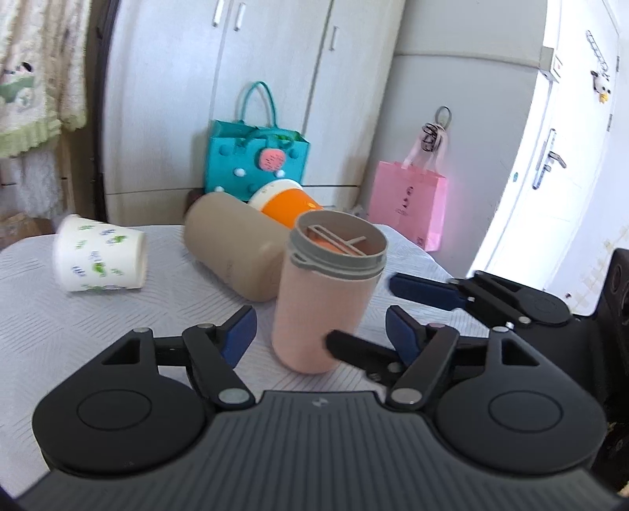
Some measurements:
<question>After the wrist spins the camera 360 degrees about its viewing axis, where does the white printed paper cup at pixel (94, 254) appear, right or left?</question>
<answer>left</answer>
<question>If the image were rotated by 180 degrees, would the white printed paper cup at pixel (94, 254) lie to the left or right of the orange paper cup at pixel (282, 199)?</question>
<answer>right</answer>
